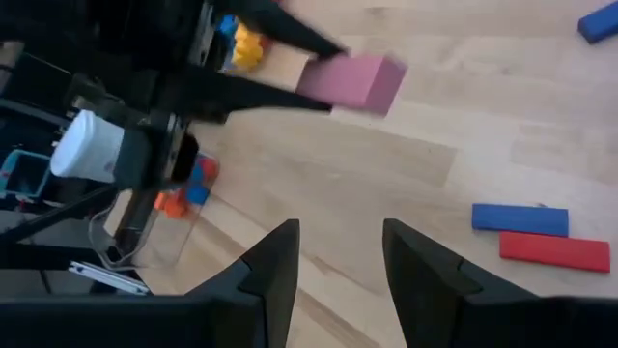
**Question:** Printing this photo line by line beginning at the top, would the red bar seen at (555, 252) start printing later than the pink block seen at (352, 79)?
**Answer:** yes

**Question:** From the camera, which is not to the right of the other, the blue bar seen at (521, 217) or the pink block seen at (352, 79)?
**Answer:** the pink block

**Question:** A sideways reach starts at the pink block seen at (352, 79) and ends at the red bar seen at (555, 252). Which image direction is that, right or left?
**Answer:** right

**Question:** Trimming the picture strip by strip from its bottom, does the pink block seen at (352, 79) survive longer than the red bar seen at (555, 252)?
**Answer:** yes

